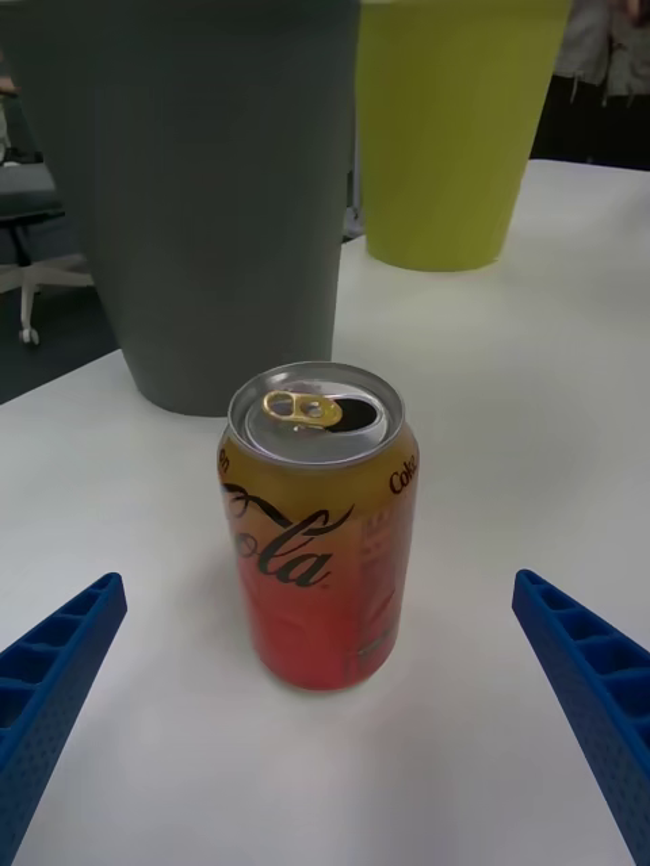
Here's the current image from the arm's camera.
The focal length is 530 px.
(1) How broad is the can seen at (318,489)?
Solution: about 61 mm
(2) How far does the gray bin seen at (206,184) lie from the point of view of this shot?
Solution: about 271 mm
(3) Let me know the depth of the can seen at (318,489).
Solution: about 149 mm
